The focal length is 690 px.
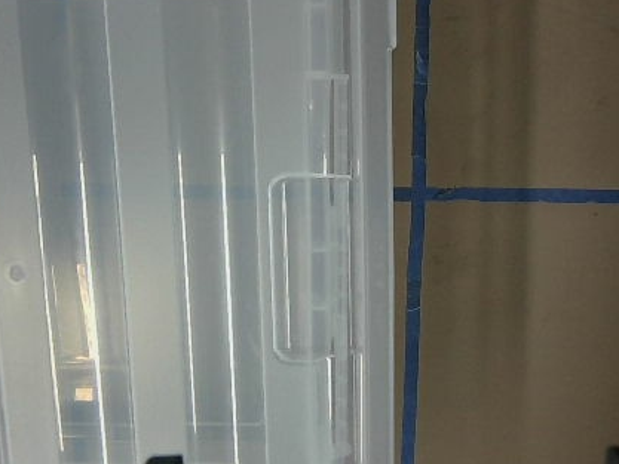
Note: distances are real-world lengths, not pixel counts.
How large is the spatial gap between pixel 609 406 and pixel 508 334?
0.096 meters

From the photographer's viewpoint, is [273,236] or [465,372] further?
[465,372]

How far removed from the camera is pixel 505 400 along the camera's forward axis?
506 mm

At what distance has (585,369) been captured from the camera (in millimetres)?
498

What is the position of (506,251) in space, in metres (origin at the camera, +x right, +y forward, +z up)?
(0.141, 0.484, -0.014)

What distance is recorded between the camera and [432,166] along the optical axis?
1.558ft

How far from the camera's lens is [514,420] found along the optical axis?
508 mm

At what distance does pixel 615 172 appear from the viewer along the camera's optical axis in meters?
0.470

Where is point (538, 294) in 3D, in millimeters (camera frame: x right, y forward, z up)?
(165, 489, -45)

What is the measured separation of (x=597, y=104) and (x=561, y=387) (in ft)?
0.682

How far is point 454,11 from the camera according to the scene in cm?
45.4

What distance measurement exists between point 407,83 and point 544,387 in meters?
0.245

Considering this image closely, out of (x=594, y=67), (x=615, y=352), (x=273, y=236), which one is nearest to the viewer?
(x=273, y=236)

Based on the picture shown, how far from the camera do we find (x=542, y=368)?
0.500 meters

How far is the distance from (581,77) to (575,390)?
0.228 metres

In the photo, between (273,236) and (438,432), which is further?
(438,432)

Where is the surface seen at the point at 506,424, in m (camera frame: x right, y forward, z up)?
(0.147, 0.509, -0.144)

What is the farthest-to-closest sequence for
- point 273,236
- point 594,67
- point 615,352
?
point 615,352 > point 594,67 > point 273,236

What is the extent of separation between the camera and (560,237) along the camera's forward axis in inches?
18.91

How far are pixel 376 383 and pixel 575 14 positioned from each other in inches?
11.32

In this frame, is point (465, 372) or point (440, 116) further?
point (465, 372)

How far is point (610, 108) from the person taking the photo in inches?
18.17
